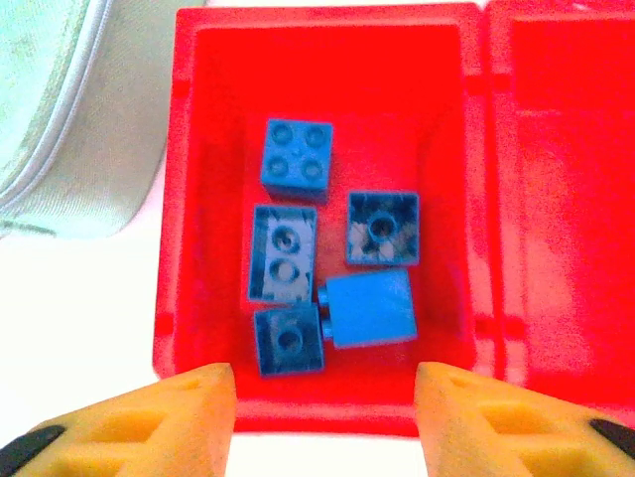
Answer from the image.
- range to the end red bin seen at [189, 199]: 15 cm.
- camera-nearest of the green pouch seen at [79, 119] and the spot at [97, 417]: The spot at [97, 417].
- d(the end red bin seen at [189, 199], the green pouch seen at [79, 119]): 6 cm.
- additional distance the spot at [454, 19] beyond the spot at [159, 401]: 7 cm.
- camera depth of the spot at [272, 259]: 20 cm.
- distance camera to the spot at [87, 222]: 20 cm.
